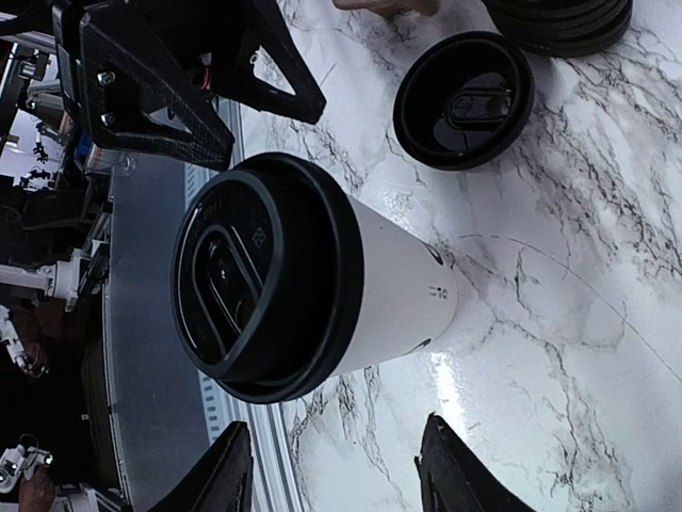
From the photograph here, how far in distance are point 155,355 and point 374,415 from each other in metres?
0.364

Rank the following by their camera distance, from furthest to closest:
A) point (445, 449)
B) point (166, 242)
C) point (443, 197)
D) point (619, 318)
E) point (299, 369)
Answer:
point (166, 242) → point (443, 197) → point (619, 318) → point (299, 369) → point (445, 449)

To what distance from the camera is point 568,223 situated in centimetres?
15.7

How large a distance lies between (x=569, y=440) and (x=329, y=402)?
156mm

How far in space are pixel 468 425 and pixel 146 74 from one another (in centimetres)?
21.8

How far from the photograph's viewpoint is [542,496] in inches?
5.40

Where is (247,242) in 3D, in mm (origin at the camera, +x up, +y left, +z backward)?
(3, 26, -109)

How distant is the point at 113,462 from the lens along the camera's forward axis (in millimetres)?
588

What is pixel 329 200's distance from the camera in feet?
0.343

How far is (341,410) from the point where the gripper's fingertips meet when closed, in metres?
0.148

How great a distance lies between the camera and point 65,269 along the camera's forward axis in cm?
84.2

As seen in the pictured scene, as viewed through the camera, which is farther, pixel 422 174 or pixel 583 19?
pixel 422 174

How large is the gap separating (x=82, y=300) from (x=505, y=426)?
3.401ft

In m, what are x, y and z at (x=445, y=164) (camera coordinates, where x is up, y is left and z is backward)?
(0.047, -0.060, -0.184)

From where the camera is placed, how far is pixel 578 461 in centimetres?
13.1

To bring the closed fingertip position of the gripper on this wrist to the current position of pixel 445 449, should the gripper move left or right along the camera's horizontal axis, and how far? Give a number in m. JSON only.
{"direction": "right", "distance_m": 0.025}

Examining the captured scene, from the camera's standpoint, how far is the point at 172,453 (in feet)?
1.293

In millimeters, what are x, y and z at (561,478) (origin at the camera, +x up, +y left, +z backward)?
(-111, -113, -134)

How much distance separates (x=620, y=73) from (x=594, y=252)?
0.102 meters

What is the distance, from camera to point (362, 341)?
4.49 inches

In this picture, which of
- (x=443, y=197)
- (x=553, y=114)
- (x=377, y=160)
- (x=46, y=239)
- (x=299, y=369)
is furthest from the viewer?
(x=46, y=239)

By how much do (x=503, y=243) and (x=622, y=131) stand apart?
0.091 m

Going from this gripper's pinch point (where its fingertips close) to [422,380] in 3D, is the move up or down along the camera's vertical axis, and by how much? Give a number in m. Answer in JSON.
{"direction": "down", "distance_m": 0.021}

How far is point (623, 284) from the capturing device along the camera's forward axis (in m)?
0.134

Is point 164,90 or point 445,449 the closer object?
point 445,449

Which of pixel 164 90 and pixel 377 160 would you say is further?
pixel 377 160

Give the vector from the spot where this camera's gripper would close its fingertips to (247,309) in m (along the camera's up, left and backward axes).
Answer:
(0.034, 0.027, -0.017)
